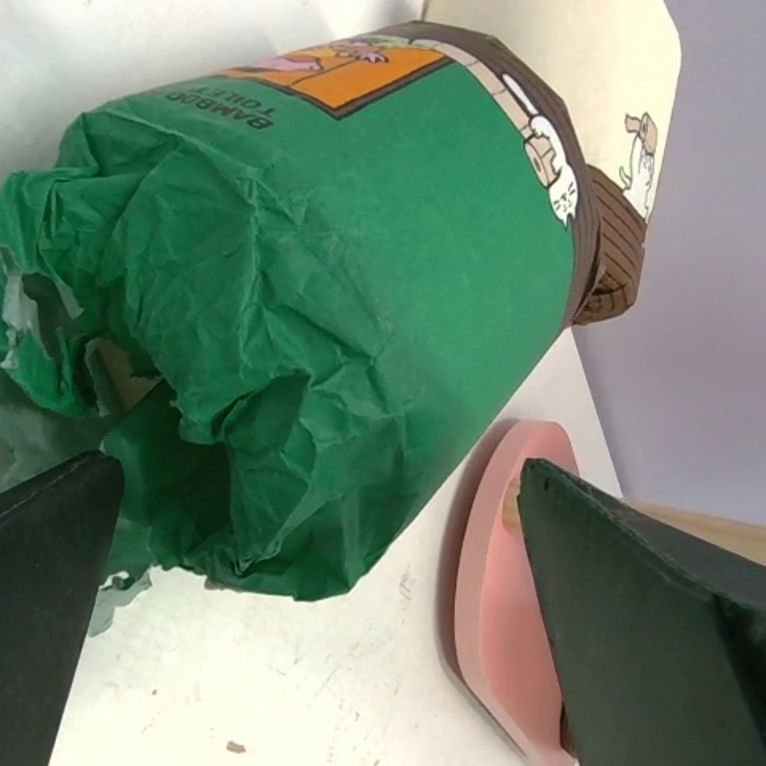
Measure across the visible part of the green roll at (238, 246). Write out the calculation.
Real span ≈ 10.6 cm
Edges: (91, 112), (465, 453)
Apparent span = √((465 − 91)² + (453 − 112)²) = 506 px
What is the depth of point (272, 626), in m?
0.268
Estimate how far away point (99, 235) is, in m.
0.135
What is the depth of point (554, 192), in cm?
17.5
